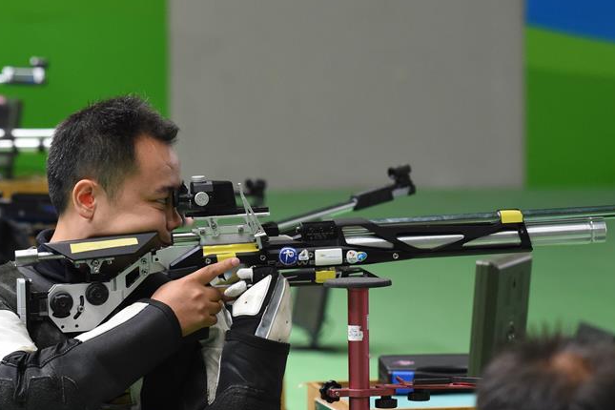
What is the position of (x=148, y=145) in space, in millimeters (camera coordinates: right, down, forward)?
(-259, -97, 3655)

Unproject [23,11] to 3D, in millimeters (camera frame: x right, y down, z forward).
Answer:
(-2931, -1992, 23222)

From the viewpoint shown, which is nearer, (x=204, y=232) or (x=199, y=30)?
(x=204, y=232)

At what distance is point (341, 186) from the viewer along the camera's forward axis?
25.2m

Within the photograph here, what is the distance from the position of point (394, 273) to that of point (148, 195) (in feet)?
37.1

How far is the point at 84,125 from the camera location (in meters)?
3.64

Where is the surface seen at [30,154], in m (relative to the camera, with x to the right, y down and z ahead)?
(-2.80, -0.51, 22.78)

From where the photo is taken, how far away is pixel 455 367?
18.1 feet

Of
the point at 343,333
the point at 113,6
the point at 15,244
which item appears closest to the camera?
the point at 15,244

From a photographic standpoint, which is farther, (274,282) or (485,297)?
(485,297)

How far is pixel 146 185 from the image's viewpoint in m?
3.62

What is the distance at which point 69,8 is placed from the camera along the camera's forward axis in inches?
924

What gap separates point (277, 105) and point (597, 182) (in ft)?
12.3

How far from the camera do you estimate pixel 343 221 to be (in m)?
4.11

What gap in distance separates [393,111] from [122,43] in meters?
3.17

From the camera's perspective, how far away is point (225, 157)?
24493 millimetres

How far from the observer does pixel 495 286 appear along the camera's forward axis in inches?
203

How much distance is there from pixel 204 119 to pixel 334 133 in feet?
4.92

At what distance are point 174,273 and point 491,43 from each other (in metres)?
21.6

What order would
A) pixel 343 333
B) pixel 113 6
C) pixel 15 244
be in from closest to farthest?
pixel 15 244
pixel 343 333
pixel 113 6

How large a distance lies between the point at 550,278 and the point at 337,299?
1461mm

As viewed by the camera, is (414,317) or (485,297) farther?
(414,317)

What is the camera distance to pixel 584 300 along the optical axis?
1210 cm
